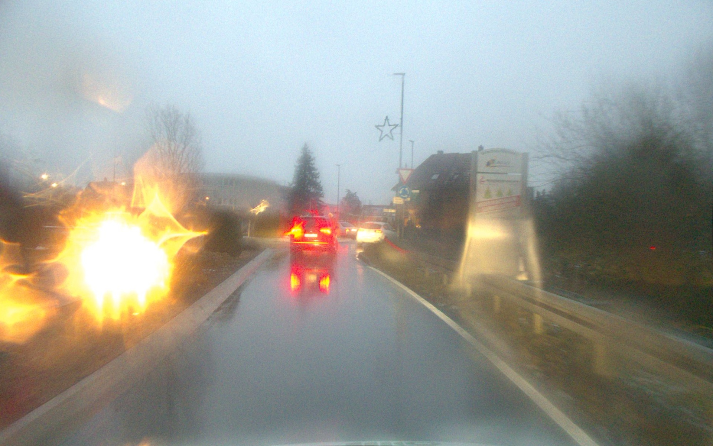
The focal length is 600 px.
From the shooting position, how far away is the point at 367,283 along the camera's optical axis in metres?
27.8

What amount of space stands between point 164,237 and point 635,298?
27.8 ft

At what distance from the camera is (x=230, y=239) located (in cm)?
1929

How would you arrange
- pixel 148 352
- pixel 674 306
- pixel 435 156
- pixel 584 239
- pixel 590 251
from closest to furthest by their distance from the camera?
pixel 148 352
pixel 674 306
pixel 584 239
pixel 590 251
pixel 435 156

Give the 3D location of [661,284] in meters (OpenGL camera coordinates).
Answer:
(4.02, -0.84, -8.05)

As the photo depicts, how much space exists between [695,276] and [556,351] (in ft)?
7.95

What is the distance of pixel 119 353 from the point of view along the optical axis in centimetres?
632

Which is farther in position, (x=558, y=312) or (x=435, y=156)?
(x=435, y=156)

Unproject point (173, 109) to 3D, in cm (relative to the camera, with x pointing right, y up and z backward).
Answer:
(-362, 200, -1148)

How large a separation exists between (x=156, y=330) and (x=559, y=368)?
190 inches

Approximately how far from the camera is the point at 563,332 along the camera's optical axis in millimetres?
8254

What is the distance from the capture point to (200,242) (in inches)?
468

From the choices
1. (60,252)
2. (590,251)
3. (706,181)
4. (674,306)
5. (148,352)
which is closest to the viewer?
(148,352)

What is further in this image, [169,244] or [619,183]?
[169,244]

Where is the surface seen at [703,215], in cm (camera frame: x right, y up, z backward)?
(442, 5, -777)

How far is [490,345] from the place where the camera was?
290 inches

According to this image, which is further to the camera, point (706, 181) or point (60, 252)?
point (60, 252)

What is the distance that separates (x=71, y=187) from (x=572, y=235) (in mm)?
22253

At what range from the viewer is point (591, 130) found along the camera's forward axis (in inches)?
587

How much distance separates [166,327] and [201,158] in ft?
15.1

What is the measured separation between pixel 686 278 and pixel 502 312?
2777 mm

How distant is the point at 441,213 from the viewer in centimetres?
2769

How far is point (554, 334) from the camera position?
8320 mm
